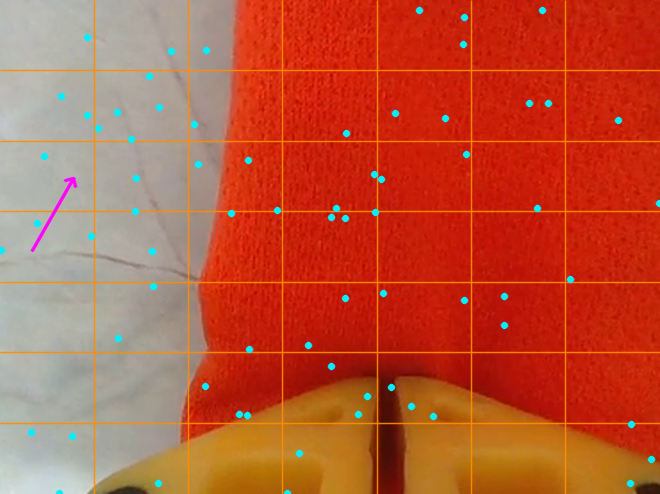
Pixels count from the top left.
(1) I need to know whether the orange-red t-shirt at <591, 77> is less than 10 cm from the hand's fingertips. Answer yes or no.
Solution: yes
